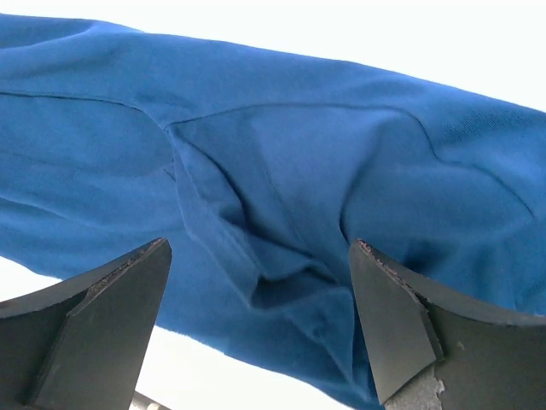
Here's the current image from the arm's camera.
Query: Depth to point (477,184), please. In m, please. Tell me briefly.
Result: From the lens, point (477,184) is about 0.166 m away.
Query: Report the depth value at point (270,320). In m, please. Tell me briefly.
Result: The depth at point (270,320) is 0.227 m.
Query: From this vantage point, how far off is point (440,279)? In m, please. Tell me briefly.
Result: The distance from the camera to point (440,279) is 0.184 m.
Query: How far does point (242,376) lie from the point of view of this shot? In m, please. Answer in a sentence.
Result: Relative to the camera, point (242,376) sits at a depth of 0.244 m.
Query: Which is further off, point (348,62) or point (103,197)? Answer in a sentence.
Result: As for point (348,62) and point (103,197), the farther away is point (103,197).
